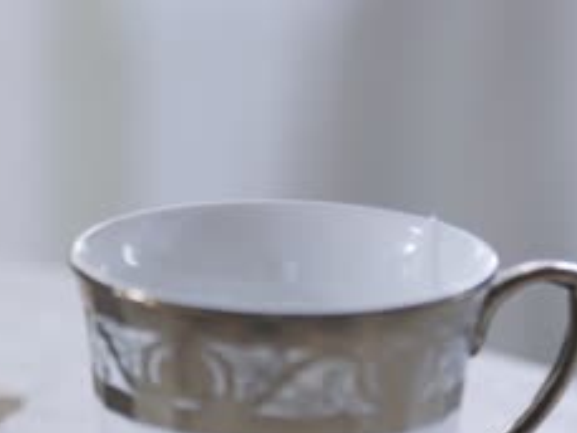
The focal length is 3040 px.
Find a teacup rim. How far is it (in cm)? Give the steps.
Location: (270, 313)
Edge pixels: (69, 263), (492, 278)
Size in the image = sqrt((492 - 69)^2 + (278 - 263)^2) = 423 px
Physical size ≈ 8.4 cm
Distance from the camera = focal length * physical size / size in the image = 3040 * 8.4 / 423 = 60.4 cm
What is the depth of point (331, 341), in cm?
59.6
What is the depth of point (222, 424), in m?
0.603
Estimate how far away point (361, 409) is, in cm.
60.5
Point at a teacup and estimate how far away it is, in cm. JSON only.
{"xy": [293, 393], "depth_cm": 59.9}
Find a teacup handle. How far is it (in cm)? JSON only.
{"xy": [550, 383], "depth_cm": 65.3}
